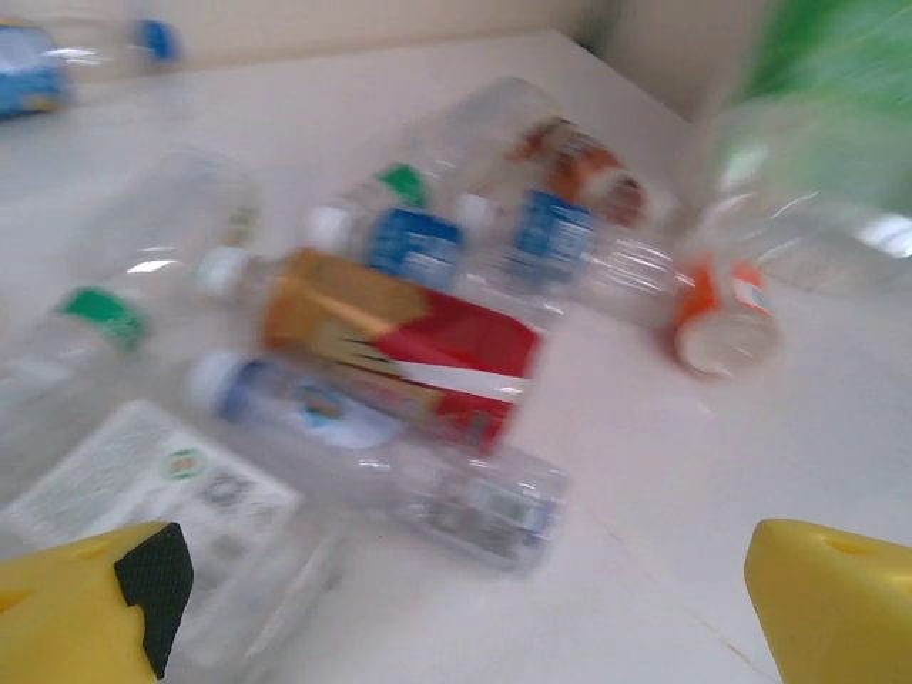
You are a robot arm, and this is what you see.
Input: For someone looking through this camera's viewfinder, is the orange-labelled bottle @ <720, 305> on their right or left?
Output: right
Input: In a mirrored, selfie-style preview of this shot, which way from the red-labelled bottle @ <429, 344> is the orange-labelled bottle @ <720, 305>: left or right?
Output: left
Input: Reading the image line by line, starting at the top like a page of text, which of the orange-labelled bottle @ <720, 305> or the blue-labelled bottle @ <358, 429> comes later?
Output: the blue-labelled bottle
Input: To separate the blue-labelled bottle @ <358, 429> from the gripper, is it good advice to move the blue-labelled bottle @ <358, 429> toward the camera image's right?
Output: no
